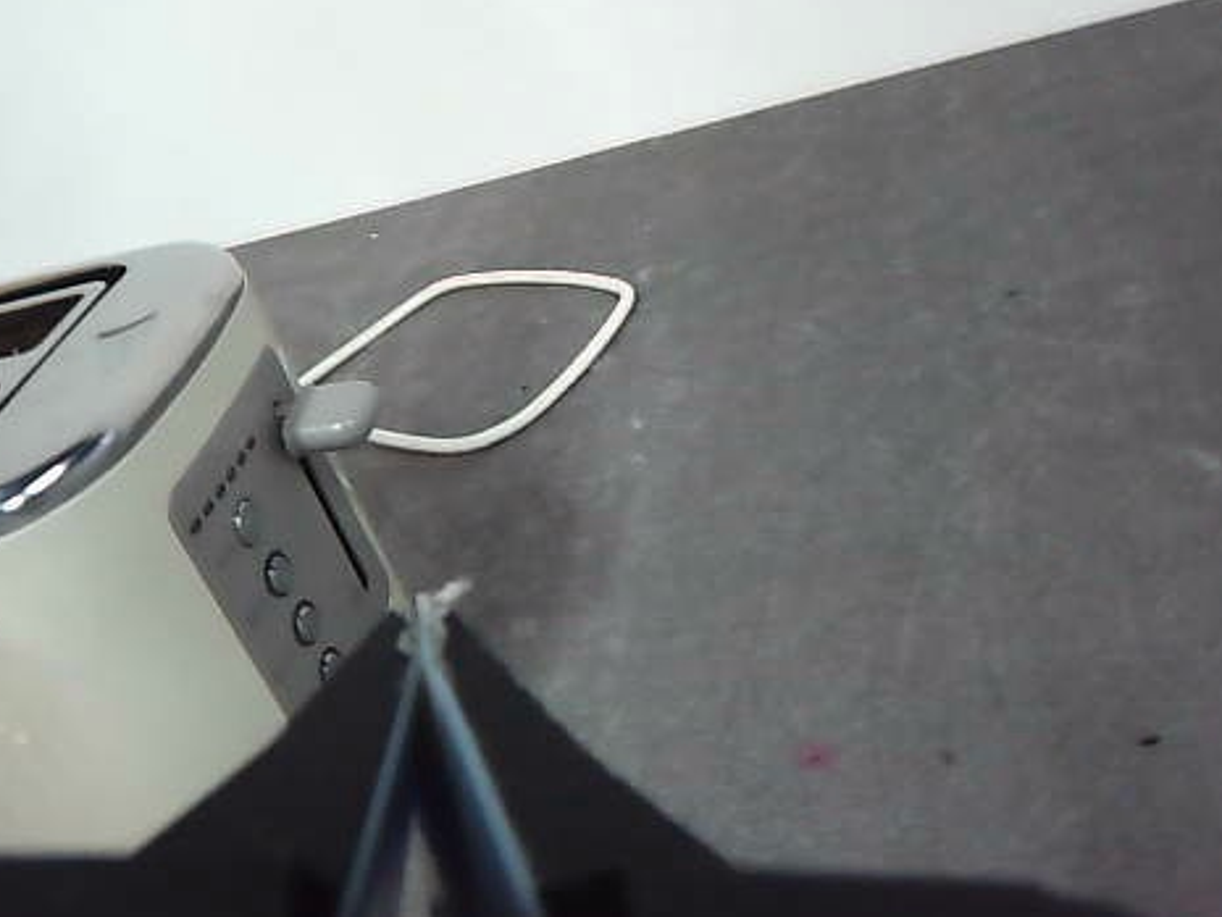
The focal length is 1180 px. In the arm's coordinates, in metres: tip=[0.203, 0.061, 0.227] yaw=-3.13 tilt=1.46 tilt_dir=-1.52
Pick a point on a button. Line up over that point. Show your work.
Button: at (277, 571)
Spot straight below the gripper: below the picture
Error right in the picture ≈ -0.087 m
Error up in the picture ≈ 0.184 m
Picture right, in the arm's axes = (cos(yaw), sin(yaw)) = (cos(-3.13), sin(-3.13)) = (-1.000, -0.012)
Picture up, in the arm's axes = (-sin(yaw), cos(yaw)) = (0.012, -1.000)
Move = error right × picture right + error up × picture up = -0.087 × (-1.000, -0.012) + 0.184 × (0.012, -1.000) = (0.089, -0.183) m
New position = tip + move = (0.203, 0.061) + (0.089, -0.183) = (0.292, -0.122) m
Length of the move = √(0.089² + (-0.183)²) = 0.203 m
Lined up already (within 0.02 m)? 0.203 ≥ 0.02, so no
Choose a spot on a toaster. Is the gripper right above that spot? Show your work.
Toaster: at (27, 642)
Spot straight below the gripper: below the picture
Error right in the picture ≈ -0.137 m
Error up in the picture ≈ 0.136 m
Picture right, in the arm's axes = (cos(yaw), sin(yaw)) = (cos(-3.13), sin(-3.13)) = (-1.000, -0.012)
Picture up, in the arm's axes = (-sin(yaw), cos(yaw)) = (0.012, -1.000)
Move = error right × picture right + error up × picture up = -0.137 × (-1.000, -0.012) + 0.136 × (0.012, -1.000) = (0.139, -0.134) m
New position = tip + move = (0.203, 0.061) + (0.139, -0.134) = (0.342, -0.073) m
Length of the move = √(0.139² + (-0.134)²) = 0.193 m
Lined up (within 0.02 m)? 0.193 ≥ 0.02, so no
